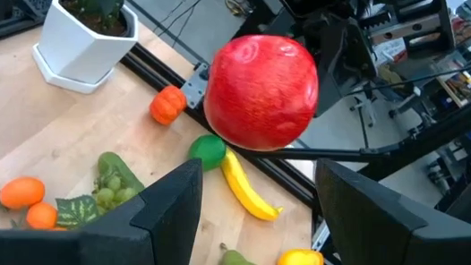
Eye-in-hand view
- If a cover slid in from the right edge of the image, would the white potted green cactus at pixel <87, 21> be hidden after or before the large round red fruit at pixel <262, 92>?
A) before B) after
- B
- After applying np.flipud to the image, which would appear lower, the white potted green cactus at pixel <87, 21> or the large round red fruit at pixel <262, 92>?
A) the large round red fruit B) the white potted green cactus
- B
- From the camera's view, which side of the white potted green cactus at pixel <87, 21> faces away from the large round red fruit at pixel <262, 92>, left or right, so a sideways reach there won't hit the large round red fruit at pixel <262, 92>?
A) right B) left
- B
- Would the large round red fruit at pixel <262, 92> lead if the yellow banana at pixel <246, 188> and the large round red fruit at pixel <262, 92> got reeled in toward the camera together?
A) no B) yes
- B
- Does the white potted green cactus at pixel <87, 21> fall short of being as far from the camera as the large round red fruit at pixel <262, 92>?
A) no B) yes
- A
